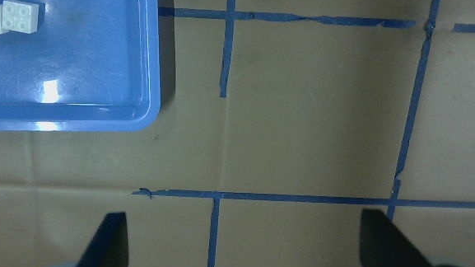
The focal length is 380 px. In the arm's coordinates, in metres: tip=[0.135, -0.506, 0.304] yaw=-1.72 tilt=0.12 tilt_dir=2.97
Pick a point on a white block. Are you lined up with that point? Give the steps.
White block: pixel (20, 15)
Spot straight below the gripper: (224, 74)
Offset right in the image: about -0.227 m
Offset up in the image: about 0.077 m
Image right, in the arm's axes = (cos(yaw), sin(yaw)) = (cos(-1.72), sin(-1.72)) = (-0.149, -0.989)
Image up, in the arm's axes = (-sin(yaw), cos(yaw)) = (0.989, -0.149)
Move = offset right * image right + offset up * image up = -0.227 * (-0.149, -0.989) + 0.077 * (0.989, -0.149) = (0.110, 0.213) m
Target = tip + move = (0.135, -0.506) + (0.110, 0.213) = (0.245, -0.293) m
Distance to move = sqrt(0.110^2 + 0.213^2) = 0.240 m
Lined up (within 0.02 m)? 0.240 >= 0.02, so no
